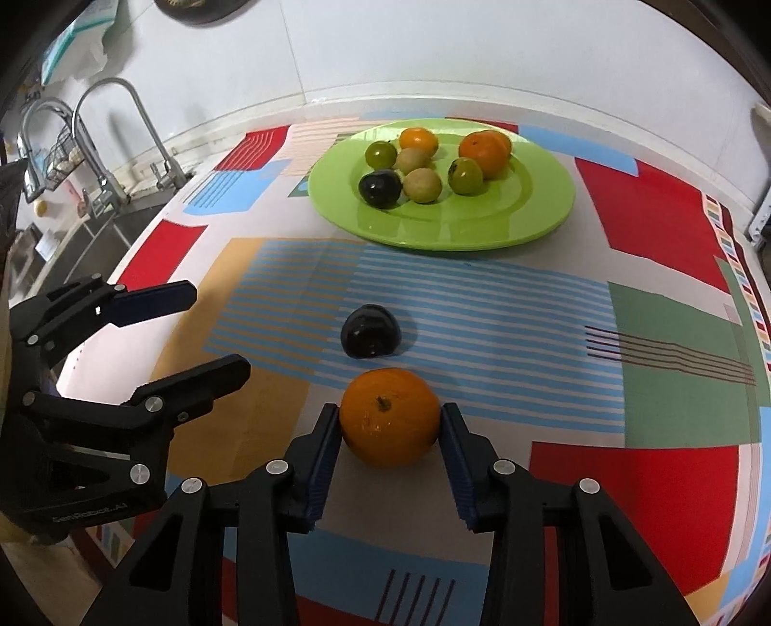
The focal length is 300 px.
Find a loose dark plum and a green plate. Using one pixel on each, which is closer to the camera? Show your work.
Loose dark plum: pixel (370, 332), depth ≈ 13.3 cm
Green plate: pixel (540, 212), depth ≈ 17.3 cm
Depths: 13.3 < 17.3
Closer: loose dark plum
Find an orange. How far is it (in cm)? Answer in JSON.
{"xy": [389, 417], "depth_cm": 10.0}
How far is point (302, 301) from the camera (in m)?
0.174
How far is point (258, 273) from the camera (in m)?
0.192
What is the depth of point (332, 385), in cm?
14.4
